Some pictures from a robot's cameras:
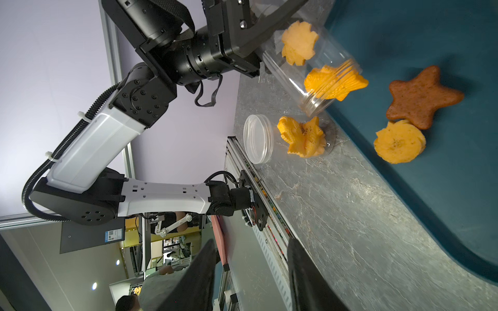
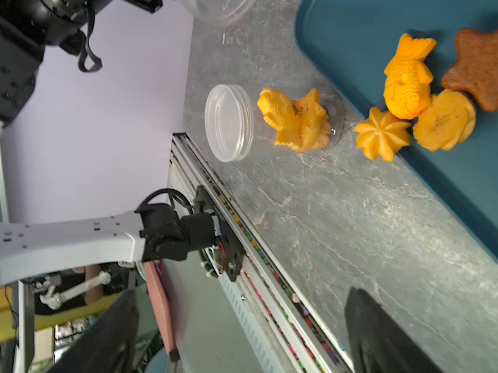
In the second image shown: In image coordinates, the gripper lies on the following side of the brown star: left.
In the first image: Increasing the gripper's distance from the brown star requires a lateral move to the left.
